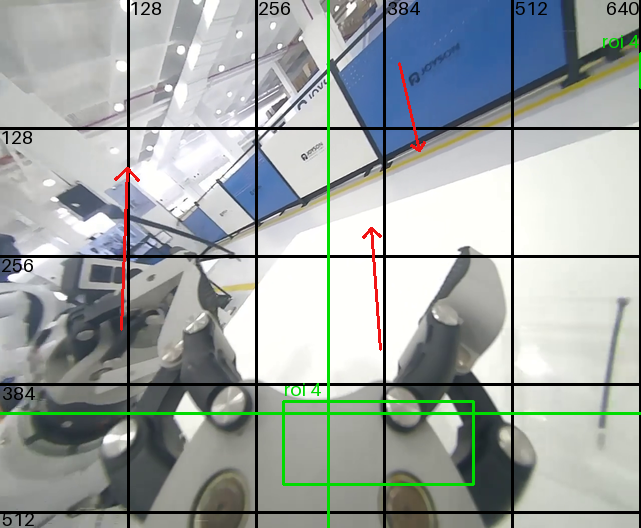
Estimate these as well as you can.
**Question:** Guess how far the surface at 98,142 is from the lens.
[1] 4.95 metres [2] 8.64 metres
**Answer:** [1] 4.95 metres

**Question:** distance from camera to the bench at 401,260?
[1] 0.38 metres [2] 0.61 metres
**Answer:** [1] 0.38 metres

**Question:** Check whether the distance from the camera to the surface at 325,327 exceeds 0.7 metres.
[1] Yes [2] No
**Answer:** [2] No

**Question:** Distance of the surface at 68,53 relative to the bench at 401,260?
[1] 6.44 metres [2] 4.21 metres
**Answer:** [1] 6.44 metres

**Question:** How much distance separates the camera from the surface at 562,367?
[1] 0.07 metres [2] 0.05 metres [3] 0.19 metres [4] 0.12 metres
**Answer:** [3] 0.19 metres

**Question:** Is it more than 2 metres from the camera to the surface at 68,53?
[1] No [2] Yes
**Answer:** [2] Yes

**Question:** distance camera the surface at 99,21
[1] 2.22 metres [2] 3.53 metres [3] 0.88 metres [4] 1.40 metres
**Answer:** [2] 3.53 metres

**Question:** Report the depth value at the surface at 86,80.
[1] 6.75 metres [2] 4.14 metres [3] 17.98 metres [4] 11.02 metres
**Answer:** [2] 4.14 metres

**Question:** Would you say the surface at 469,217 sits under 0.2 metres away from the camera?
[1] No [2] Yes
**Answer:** [1] No

